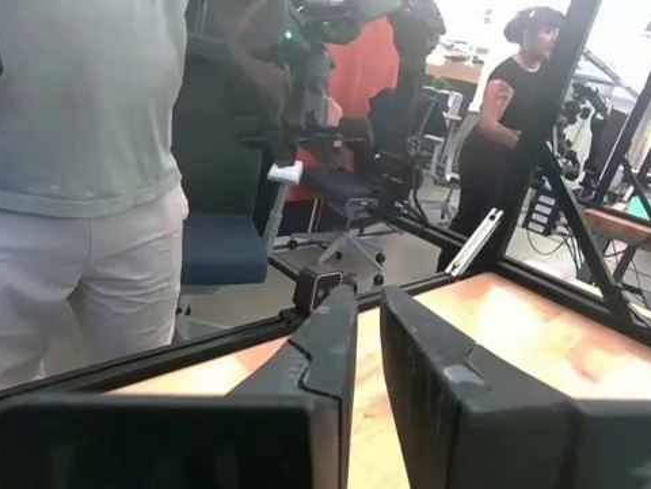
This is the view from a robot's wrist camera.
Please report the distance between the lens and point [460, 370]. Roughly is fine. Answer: 67 millimetres
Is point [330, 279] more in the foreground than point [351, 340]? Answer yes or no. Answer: no
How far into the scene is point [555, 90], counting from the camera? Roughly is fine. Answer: 696 millimetres
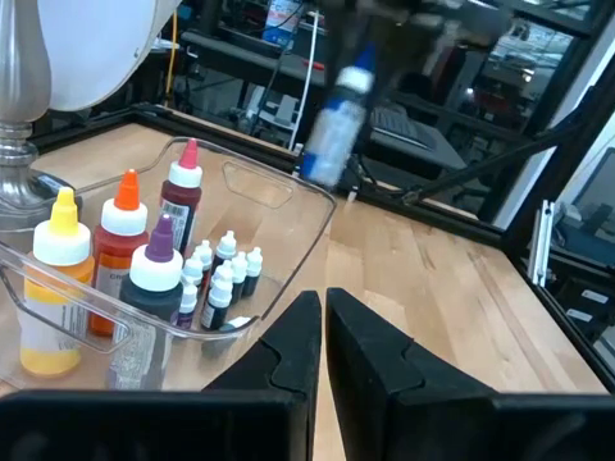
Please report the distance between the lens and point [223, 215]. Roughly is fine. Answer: 532 millimetres
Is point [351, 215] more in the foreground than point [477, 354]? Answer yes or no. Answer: no
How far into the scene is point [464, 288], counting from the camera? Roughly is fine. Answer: 585 millimetres
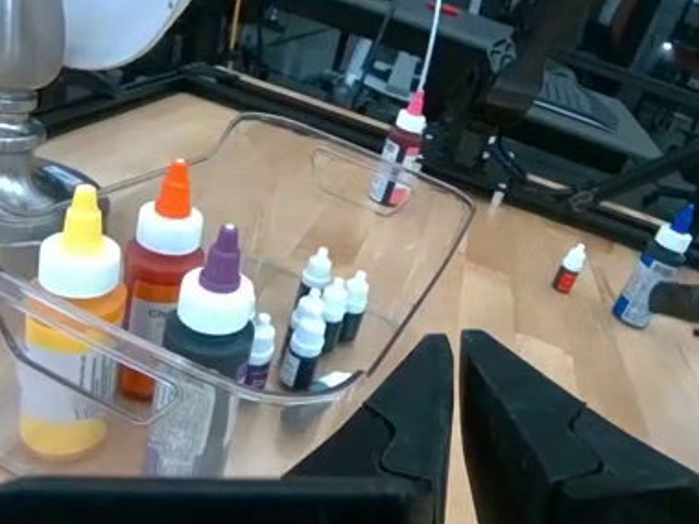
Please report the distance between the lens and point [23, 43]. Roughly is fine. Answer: 321 millimetres
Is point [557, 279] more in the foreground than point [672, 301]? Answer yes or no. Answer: no
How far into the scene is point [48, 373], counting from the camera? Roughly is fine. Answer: 221 millimetres
